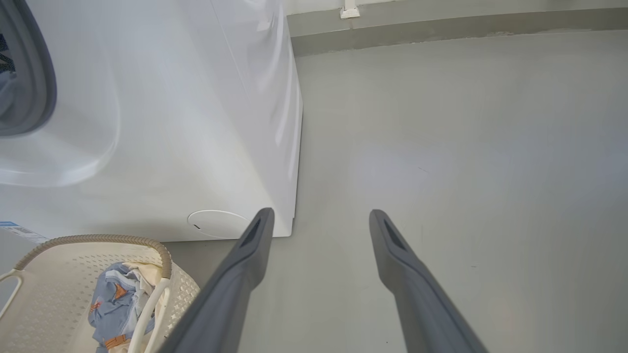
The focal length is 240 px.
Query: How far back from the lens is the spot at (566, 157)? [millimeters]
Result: Roughly 444 millimeters from the viewpoint.
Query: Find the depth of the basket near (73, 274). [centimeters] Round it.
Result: Somewhere near 39 centimeters.
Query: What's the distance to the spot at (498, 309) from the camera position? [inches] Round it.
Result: About 13 inches from the camera.
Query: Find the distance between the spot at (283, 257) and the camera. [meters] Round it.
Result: It's about 0.42 meters away.
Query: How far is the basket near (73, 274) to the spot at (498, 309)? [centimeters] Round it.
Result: 67 centimeters or so.
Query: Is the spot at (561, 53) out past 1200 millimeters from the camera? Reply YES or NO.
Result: NO
